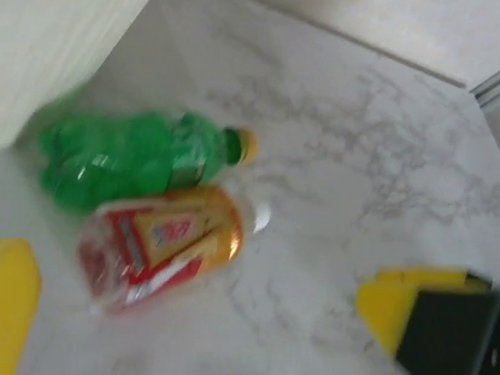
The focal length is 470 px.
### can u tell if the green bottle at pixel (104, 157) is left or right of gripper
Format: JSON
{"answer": "left"}

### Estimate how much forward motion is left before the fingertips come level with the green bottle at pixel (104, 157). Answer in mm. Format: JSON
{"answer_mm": 165}

